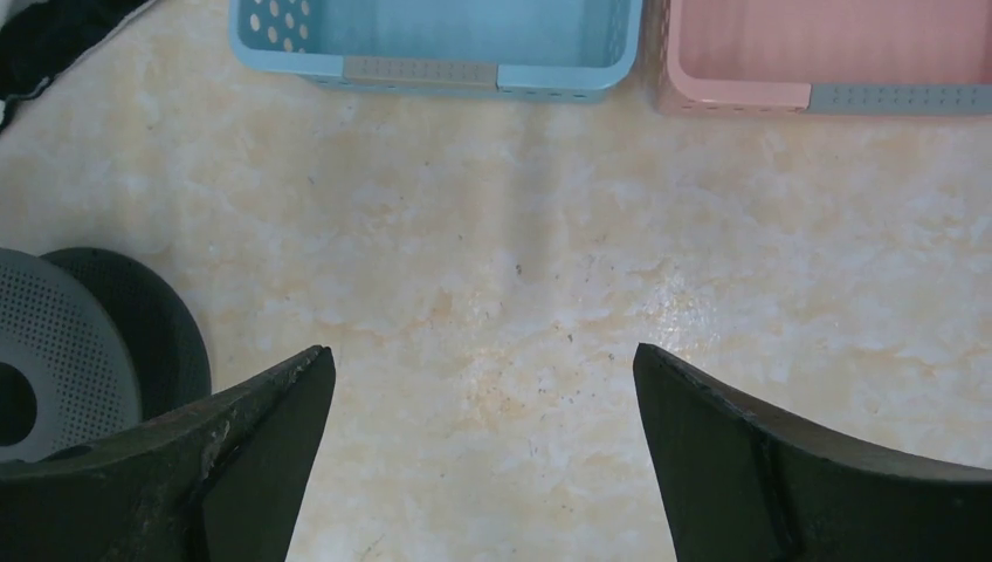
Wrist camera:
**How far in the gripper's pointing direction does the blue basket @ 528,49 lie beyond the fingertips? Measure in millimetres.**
242 mm

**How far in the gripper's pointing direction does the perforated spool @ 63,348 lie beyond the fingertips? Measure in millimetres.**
89 mm

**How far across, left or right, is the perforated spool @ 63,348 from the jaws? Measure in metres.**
left 0.262 m

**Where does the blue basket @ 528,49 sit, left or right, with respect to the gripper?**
right

